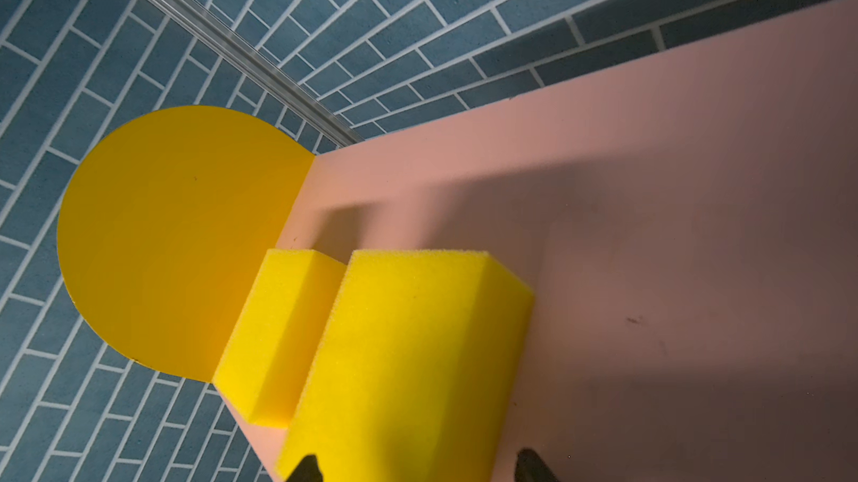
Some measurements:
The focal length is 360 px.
The displacement from the fingertips to the yellow sponge seen at <402, 408> in the end-effector frame is 0.1 in left, 0.2 in up and 0.5 in forward.
